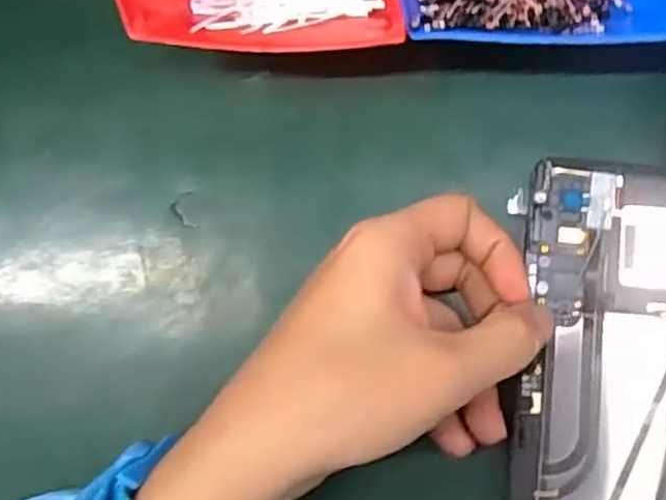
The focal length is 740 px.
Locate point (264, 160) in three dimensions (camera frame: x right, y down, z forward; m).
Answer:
(-0.030, -0.043, 0.356)

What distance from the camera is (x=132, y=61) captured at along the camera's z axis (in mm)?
369

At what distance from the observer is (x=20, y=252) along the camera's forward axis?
372 mm

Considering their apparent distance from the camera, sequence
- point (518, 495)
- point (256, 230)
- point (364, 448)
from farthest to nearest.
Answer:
1. point (256, 230)
2. point (518, 495)
3. point (364, 448)

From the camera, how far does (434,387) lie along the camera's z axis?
25.4cm

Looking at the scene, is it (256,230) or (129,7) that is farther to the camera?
(256,230)

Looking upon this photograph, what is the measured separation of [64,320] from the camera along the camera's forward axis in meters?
0.370

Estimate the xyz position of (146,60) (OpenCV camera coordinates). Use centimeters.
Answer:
(-8.6, -9.1, 36.9)

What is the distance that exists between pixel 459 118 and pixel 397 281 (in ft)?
0.343

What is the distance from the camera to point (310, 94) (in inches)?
13.78

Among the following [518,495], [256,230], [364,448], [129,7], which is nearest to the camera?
[364,448]

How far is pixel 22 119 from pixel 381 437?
0.236 metres

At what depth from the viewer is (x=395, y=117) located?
34.0cm

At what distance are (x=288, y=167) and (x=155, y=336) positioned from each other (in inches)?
3.71

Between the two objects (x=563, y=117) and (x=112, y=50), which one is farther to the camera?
(x=112, y=50)

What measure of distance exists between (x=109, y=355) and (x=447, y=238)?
16.9cm

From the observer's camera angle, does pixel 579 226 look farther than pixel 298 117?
No

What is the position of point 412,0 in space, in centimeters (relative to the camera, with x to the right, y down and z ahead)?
(3.2, -10.2, 29.2)

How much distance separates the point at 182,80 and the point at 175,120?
0.019 meters

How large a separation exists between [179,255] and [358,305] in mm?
127

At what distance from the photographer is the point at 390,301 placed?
264mm

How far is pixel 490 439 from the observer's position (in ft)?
0.954

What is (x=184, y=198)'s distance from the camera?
0.365m
